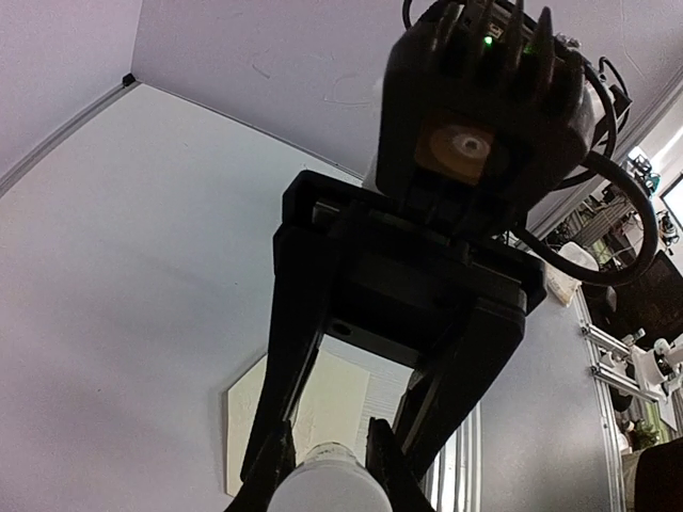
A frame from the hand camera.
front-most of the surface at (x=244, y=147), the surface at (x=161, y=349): the surface at (x=161, y=349)
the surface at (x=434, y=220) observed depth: 12 centimeters
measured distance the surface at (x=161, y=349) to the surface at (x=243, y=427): 13 centimeters
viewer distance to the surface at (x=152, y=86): 71 centimeters
